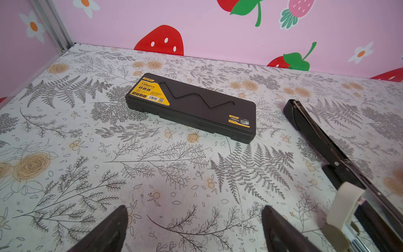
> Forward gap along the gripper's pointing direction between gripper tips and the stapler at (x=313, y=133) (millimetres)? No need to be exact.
167
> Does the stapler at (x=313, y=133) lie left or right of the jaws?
right
